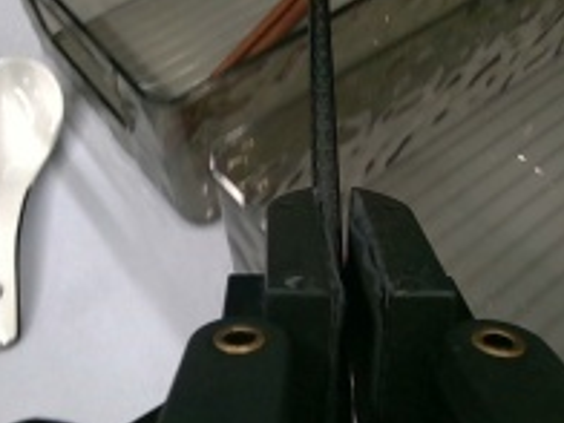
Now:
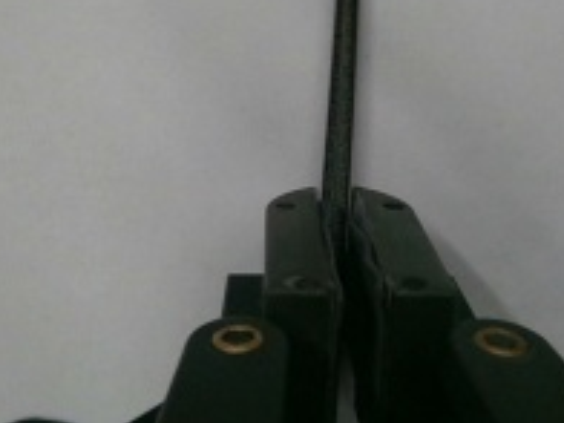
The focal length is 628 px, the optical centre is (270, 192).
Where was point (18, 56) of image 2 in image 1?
out of view
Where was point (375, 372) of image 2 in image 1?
on the gripper
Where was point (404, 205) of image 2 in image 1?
on the gripper
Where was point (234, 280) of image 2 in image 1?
on the gripper
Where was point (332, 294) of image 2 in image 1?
on the gripper
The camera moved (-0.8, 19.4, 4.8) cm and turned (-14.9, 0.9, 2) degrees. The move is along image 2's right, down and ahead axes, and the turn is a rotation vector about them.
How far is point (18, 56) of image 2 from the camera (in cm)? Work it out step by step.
Same point in image 1: out of view, so can't triangulate
Estimated depth ≈ 13.1 cm
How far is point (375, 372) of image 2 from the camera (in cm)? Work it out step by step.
Same point in image 1: it moves with the camera, so can't triangulate
Estimated depth ≈ 7.4 cm
